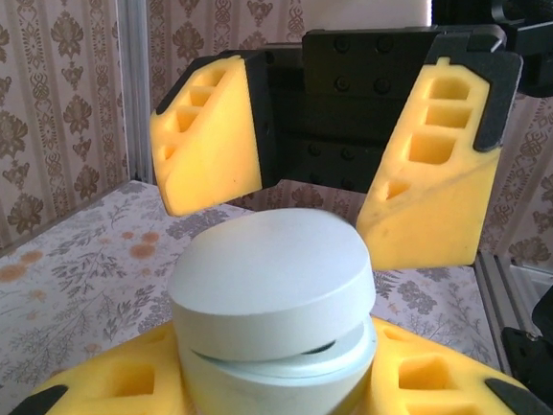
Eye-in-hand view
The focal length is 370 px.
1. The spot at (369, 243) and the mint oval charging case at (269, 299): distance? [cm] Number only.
3.5
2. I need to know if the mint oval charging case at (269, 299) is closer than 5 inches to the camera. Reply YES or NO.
YES
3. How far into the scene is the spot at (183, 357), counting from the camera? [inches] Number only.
2.6
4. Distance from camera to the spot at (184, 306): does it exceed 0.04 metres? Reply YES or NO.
YES
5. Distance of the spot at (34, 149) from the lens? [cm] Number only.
59.9
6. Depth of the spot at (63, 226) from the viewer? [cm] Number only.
63.0
